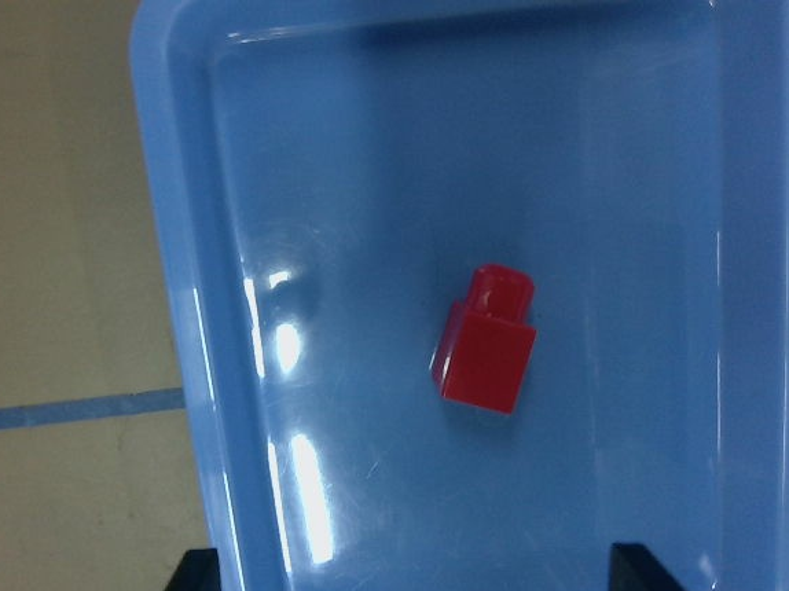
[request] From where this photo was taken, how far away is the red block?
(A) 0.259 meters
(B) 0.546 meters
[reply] A
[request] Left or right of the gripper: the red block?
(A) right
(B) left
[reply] A
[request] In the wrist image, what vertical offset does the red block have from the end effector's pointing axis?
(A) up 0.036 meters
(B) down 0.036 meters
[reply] A
